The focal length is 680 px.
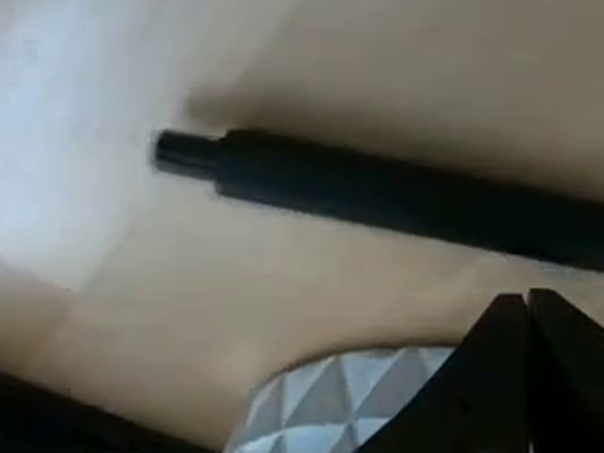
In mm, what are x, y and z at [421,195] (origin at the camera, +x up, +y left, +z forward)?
(5, -19, 106)

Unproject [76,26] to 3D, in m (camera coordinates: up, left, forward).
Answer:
(0.029, 0.032, 0.106)

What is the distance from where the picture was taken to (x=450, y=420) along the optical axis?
6.3 cm

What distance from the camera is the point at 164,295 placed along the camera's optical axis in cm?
16.2

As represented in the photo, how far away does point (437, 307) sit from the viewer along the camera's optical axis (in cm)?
14.3

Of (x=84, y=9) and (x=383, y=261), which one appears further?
(x=383, y=261)

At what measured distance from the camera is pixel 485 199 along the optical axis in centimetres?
10.5

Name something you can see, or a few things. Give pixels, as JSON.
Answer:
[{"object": "white faceted pot", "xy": [337, 406]}]

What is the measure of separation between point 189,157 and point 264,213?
0.023 meters

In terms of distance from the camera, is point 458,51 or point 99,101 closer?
point 458,51

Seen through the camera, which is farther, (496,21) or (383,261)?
(383,261)

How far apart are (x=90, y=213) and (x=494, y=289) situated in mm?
81

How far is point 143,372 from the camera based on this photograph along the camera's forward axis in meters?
0.197

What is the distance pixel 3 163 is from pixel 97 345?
6.7 cm

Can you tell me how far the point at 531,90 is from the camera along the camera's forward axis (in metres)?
0.094

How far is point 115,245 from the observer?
0.150 metres

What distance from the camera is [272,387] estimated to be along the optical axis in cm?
16.6

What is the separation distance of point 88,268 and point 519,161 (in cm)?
9.8
